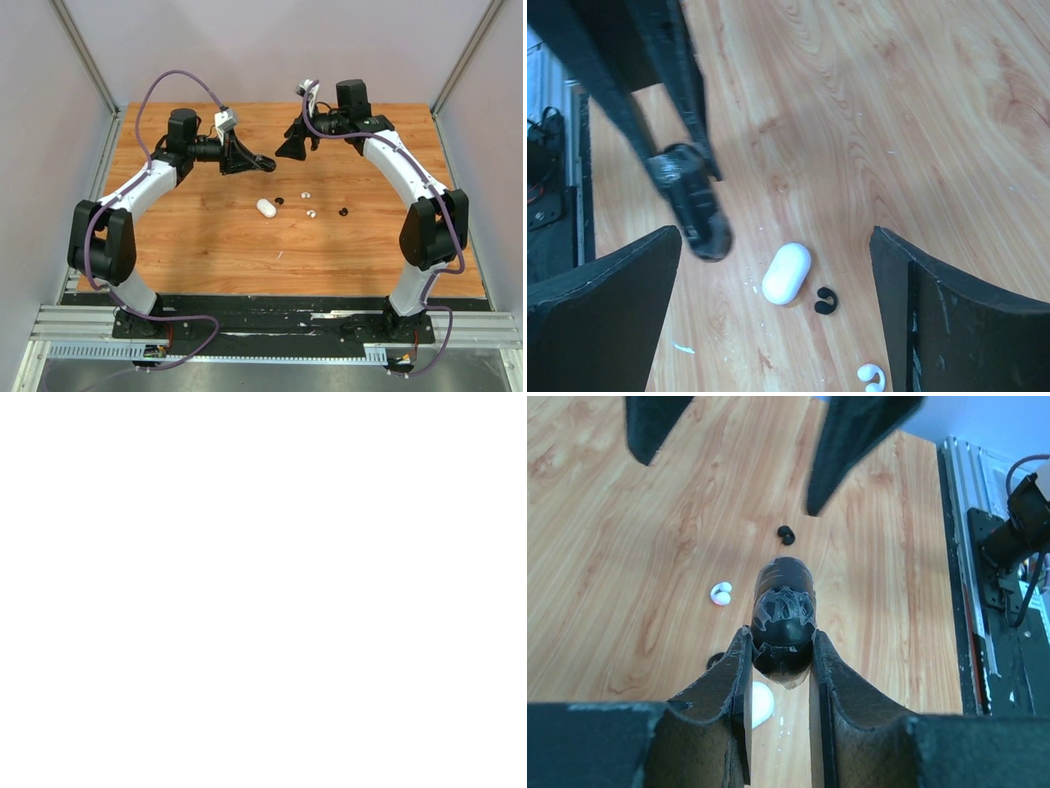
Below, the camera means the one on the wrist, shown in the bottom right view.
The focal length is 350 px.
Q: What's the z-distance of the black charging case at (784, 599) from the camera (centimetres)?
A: 12.5 centimetres.
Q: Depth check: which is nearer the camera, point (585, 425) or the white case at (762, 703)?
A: The white case at (762, 703).
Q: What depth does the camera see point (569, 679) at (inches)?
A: 12.3 inches.
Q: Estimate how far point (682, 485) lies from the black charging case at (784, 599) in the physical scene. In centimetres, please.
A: 39.2 centimetres.
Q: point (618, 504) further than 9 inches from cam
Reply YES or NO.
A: YES.
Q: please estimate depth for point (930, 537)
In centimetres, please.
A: 55.1 centimetres.
